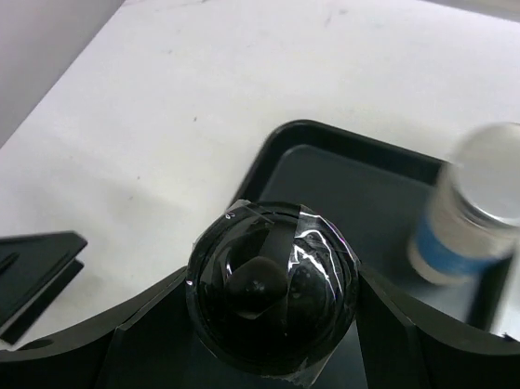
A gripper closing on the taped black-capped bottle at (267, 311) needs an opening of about 0.06 m.
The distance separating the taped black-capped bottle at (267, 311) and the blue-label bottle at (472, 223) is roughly 0.12 m.
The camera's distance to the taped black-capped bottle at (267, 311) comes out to 0.12 m.
